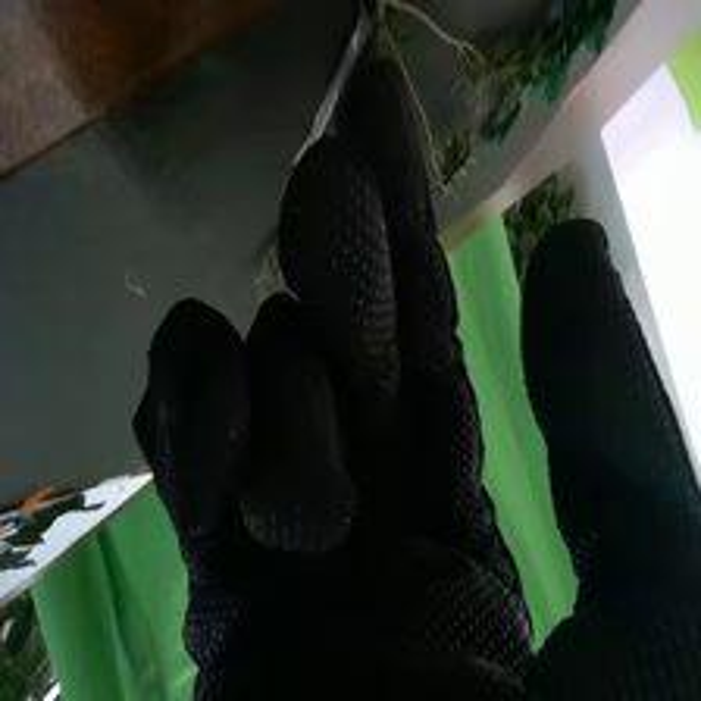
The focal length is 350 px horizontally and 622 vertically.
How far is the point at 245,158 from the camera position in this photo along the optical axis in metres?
0.120

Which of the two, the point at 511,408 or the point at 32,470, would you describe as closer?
the point at 32,470

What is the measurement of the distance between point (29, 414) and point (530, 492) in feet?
5.376

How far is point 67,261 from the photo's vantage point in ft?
0.347

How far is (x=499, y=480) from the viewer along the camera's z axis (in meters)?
1.515

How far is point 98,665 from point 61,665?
109mm

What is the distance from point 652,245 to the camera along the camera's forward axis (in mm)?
2388

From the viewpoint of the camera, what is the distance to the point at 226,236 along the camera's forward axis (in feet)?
0.477

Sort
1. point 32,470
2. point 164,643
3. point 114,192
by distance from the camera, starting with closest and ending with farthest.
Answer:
1. point 114,192
2. point 32,470
3. point 164,643

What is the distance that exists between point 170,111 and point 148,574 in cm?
149.7

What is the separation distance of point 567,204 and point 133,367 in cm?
346.3

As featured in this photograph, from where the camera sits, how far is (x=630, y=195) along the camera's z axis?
2.413 metres

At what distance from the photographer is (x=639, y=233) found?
2.446 metres

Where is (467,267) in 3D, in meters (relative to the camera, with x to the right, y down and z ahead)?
(0.474, -0.189, 1.471)

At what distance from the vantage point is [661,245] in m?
2.320

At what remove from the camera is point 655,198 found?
226.5 centimetres

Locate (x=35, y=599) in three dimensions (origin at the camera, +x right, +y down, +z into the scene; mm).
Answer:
(-1104, 490, 1220)

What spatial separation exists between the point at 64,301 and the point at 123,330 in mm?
31

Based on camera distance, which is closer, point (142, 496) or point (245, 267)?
point (245, 267)

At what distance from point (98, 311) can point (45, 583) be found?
154.1 centimetres

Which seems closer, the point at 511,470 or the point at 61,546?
the point at 61,546

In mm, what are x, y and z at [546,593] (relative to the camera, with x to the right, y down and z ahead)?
(868, 622, 1585)

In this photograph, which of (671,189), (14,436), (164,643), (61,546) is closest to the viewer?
(14,436)
